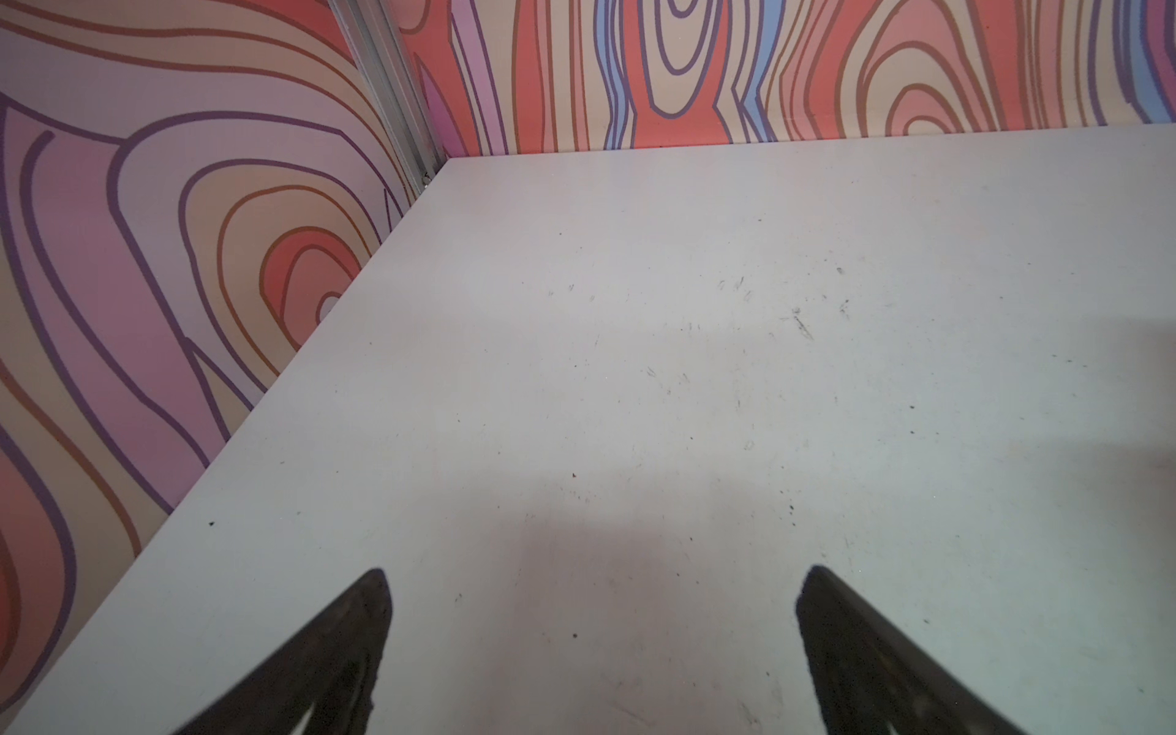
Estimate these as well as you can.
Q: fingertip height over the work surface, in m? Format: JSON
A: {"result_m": 0.072}
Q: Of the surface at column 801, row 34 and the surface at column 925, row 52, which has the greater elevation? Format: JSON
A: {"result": "surface at column 801, row 34"}
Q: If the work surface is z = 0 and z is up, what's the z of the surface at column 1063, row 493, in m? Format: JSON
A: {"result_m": 0.000}
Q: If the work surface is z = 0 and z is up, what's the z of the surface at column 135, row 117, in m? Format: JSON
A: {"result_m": 0.130}
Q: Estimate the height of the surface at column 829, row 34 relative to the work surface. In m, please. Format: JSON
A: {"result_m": 0.066}
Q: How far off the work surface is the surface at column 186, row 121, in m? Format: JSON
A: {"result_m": 0.119}
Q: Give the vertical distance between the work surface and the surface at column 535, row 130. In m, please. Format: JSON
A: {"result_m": 0.018}
